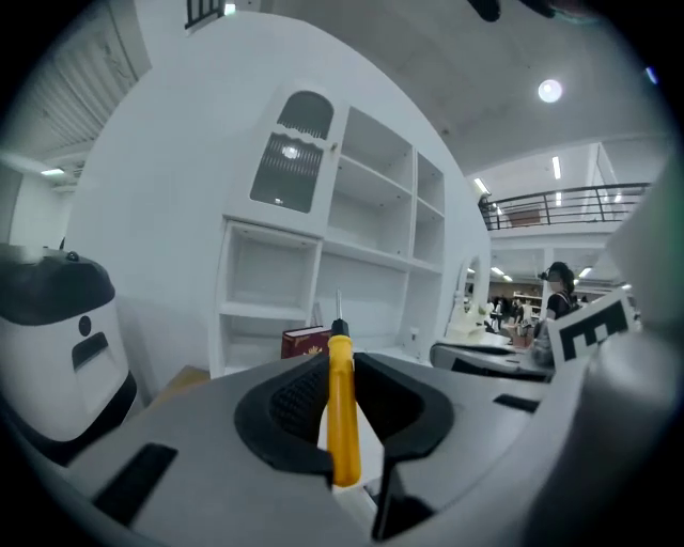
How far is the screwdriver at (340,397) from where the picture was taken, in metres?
Around 0.091 metres.
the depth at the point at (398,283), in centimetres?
Around 100.3 centimetres.
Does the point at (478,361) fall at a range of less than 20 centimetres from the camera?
Yes.
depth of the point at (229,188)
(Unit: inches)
Around 14.6 inches.
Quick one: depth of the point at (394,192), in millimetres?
Around 703 millimetres.
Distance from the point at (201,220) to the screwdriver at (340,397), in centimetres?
Around 79.0 centimetres.
